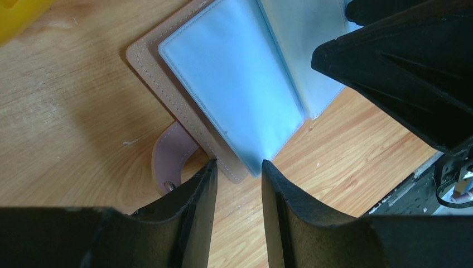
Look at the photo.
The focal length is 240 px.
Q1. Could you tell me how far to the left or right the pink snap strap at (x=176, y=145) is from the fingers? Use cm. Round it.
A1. 3 cm to the left

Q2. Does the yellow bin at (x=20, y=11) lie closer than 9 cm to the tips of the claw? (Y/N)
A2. N

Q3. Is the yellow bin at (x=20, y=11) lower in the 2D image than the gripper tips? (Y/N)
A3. N

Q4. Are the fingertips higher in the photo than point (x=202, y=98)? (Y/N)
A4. N

